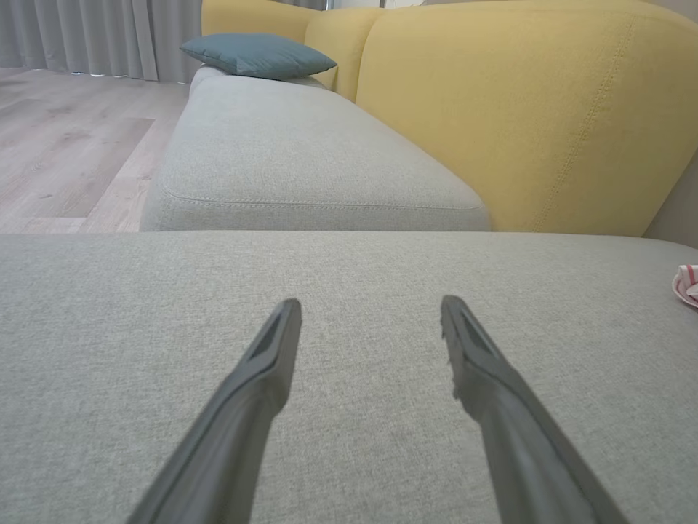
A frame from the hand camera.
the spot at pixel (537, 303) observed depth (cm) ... 28
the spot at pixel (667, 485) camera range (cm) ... 16
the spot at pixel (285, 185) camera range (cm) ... 52
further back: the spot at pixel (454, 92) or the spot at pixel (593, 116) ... spot at pixel (454, 92)
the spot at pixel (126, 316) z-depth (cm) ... 21
